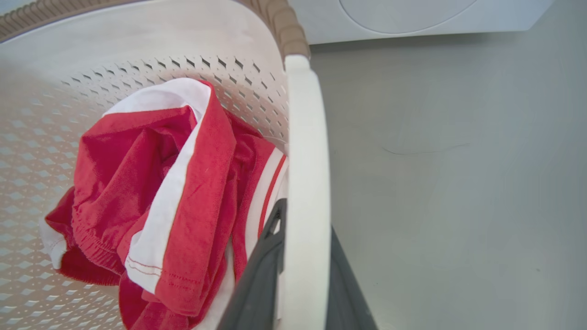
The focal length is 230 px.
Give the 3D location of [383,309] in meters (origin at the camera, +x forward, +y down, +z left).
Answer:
(0.190, 0.124, -0.077)

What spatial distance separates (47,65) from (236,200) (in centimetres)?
16.7

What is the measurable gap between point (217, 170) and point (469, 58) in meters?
0.254

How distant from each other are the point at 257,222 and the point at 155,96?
0.393ft

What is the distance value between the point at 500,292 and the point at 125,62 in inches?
13.10

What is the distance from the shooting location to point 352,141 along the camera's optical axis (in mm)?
224

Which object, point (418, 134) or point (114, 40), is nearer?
point (114, 40)

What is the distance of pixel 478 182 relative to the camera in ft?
0.627

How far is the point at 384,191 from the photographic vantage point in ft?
0.687

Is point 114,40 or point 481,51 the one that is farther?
point 481,51

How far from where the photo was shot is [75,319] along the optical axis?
0.577ft

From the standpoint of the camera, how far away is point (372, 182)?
8.40 inches

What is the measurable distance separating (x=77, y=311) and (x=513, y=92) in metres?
0.432

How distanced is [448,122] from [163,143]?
9.83 inches

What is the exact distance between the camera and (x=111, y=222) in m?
0.168

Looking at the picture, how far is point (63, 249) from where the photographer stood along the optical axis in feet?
0.601

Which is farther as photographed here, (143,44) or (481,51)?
(481,51)

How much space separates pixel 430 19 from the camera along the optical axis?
17.1 centimetres

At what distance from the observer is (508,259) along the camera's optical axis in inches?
6.89

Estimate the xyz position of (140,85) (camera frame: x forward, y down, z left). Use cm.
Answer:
(17.0, -6.2, 11.9)

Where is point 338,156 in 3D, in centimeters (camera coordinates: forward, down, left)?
(22.4, -0.8, -4.5)
